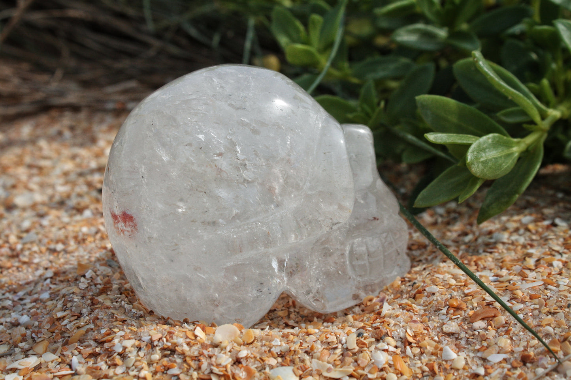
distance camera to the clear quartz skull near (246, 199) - 0.253 m
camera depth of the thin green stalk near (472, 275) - 0.257 m
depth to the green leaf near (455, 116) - 0.291 m
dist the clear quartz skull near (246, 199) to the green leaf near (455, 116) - 0.089 m
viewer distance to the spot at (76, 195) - 0.370 m
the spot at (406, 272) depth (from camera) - 0.290 m
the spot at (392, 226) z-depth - 0.284 m
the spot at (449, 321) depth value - 0.258 m
